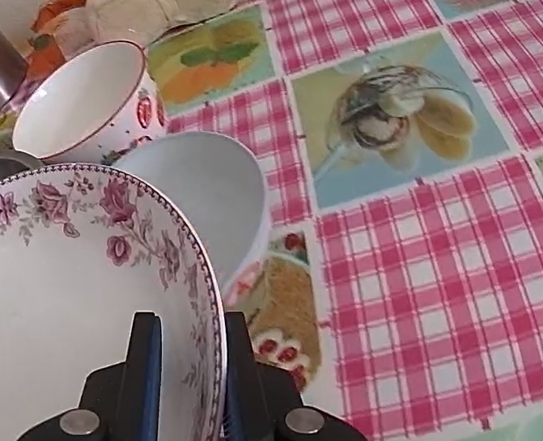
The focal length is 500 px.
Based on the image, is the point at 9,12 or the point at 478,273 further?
the point at 9,12

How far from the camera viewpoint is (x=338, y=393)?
0.212 metres

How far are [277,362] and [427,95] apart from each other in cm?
18.0

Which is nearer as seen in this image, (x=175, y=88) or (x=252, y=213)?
(x=252, y=213)

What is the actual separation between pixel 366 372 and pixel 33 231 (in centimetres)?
15.4

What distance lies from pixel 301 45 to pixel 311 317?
21.0cm

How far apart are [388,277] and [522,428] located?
0.098m

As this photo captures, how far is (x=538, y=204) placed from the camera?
0.226m

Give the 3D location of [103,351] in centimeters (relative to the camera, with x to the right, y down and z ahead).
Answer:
(-5.4, 4.4, 15.2)

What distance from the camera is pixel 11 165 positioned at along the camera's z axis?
296mm

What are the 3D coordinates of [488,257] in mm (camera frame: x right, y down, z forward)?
(105, 18, 223)

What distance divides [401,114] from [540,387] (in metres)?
0.175

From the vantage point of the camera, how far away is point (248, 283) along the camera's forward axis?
0.207 meters

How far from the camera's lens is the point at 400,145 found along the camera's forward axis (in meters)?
0.277

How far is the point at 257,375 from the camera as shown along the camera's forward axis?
0.098 metres

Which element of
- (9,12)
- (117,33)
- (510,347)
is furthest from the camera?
(9,12)

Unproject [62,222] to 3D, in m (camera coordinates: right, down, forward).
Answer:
(-0.077, 0.001, 0.172)

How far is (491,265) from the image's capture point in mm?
220

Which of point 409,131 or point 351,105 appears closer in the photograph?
point 409,131

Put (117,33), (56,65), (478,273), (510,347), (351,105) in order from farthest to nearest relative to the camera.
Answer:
1. (56,65)
2. (117,33)
3. (351,105)
4. (478,273)
5. (510,347)

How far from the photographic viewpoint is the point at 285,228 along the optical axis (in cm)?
27.4

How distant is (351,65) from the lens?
0.326 metres

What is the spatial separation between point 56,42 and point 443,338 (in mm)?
444
